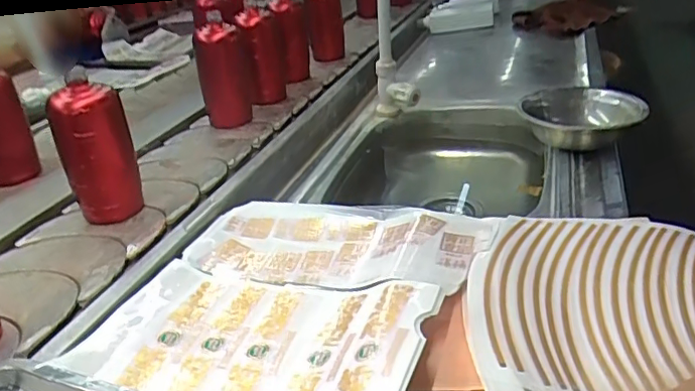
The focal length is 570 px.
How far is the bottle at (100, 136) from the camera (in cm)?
72.6
